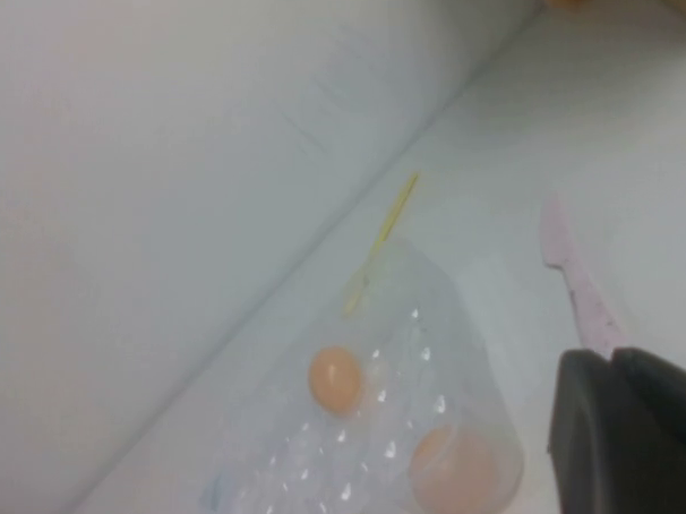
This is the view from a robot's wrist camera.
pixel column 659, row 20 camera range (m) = 0.485
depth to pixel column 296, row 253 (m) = 0.760
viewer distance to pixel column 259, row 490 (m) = 0.584
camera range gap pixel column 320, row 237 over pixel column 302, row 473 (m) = 0.224
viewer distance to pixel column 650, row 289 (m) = 0.354
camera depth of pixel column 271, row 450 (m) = 0.606
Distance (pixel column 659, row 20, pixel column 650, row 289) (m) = 0.233
